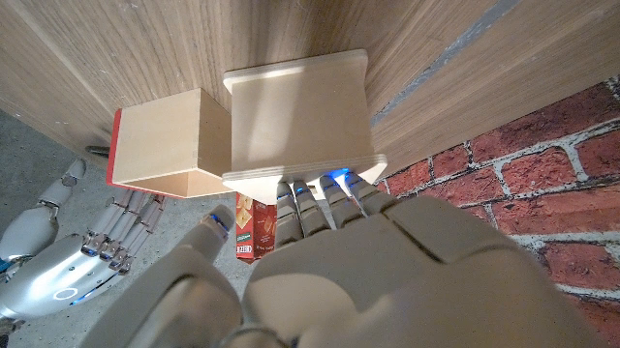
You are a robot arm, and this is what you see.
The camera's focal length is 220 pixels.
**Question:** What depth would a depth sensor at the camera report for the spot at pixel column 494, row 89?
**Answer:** 284 mm

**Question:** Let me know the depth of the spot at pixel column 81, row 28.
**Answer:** 168 mm

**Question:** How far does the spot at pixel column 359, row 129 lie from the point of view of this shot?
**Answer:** 183 mm

